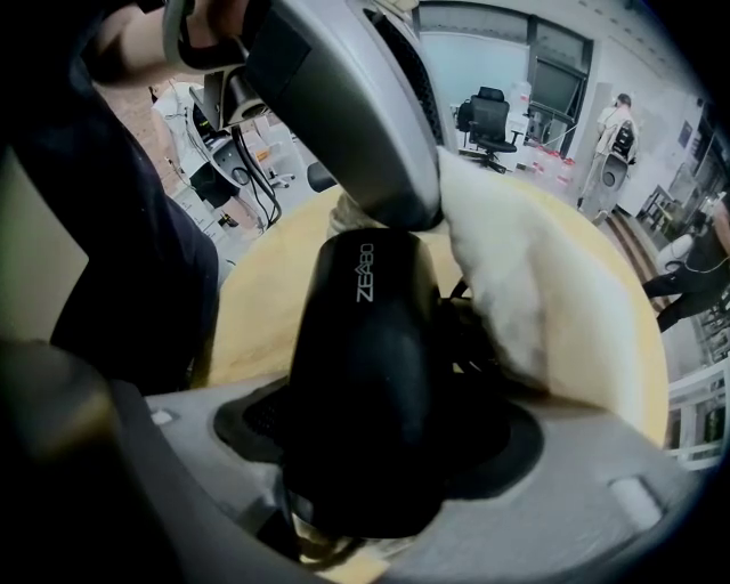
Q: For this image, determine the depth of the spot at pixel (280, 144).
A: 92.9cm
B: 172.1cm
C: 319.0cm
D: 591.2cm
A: B: 172.1cm
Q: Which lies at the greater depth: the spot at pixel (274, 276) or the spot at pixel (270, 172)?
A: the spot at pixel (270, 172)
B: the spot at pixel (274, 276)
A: A: the spot at pixel (270, 172)
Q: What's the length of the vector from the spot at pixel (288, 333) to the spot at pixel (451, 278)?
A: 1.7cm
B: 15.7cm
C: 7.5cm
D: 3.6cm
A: B: 15.7cm
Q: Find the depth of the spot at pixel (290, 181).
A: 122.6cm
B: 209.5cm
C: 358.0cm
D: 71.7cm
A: B: 209.5cm
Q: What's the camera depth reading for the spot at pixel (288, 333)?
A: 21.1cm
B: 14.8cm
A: B: 14.8cm
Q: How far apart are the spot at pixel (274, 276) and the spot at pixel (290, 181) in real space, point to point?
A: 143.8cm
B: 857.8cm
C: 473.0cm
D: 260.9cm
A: D: 260.9cm
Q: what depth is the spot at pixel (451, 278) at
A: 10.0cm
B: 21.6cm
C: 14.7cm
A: C: 14.7cm
